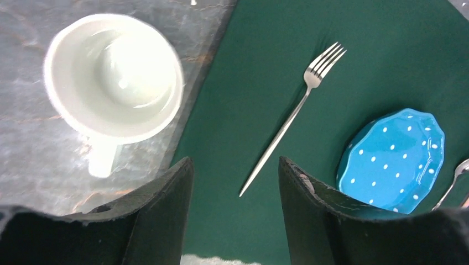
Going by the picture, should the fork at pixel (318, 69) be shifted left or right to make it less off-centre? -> left
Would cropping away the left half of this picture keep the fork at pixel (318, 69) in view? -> yes
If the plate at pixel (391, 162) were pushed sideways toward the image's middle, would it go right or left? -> left
